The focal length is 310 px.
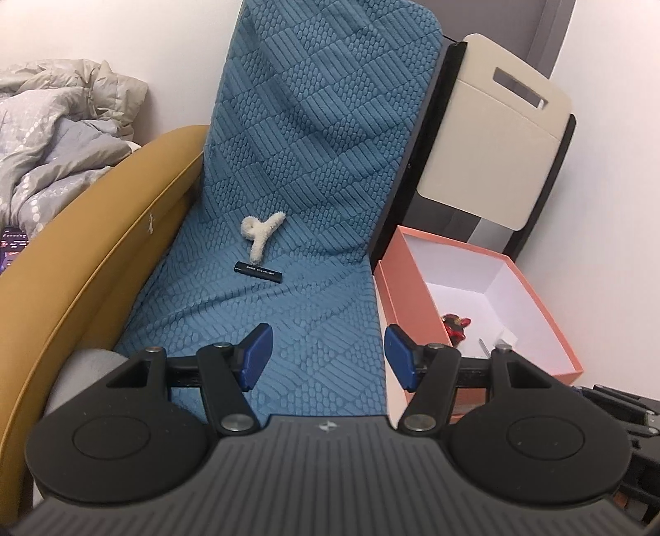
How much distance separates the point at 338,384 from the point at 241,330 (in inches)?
6.01

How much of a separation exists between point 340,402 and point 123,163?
482 mm

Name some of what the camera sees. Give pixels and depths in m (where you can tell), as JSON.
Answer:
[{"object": "pink box", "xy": [555, 326], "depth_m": 0.462}, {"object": "blue quilted cover", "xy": [288, 256], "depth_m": 0.585}, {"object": "grey duvet", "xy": [53, 144]}]

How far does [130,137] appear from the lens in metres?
0.71

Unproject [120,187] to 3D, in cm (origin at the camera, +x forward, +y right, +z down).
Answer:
(33.9, -28.5, -9.6)

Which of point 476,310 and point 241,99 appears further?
point 476,310

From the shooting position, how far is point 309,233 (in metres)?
0.59

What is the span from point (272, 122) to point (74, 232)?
0.36m

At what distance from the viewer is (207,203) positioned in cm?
51.8

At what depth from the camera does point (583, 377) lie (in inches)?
18.75

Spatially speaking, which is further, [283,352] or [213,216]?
[213,216]

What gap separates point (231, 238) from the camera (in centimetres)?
55.3

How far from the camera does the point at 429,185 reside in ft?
1.79

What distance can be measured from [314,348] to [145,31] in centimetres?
98.1

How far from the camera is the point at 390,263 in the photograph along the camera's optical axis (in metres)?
0.56

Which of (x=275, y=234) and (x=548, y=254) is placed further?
(x=548, y=254)

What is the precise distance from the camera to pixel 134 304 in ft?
1.21

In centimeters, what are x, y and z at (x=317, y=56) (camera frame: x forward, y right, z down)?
(42.6, -2.5, -32.8)
